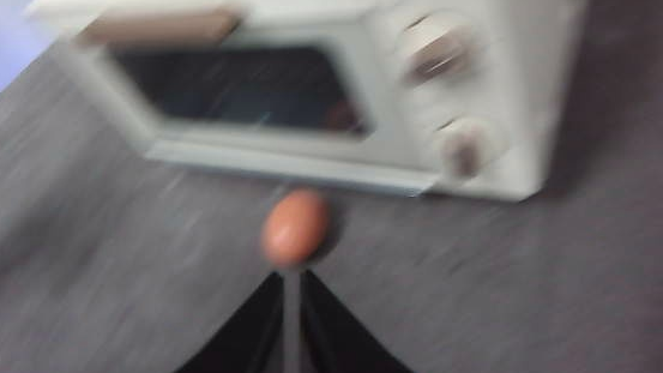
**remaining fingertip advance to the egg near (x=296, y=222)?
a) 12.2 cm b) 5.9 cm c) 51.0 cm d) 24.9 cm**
d)

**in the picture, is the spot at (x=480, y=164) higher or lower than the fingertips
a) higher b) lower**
a)

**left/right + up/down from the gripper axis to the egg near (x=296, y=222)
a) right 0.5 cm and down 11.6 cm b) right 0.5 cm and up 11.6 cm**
a)

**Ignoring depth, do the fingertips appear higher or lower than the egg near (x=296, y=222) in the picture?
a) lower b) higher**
a)

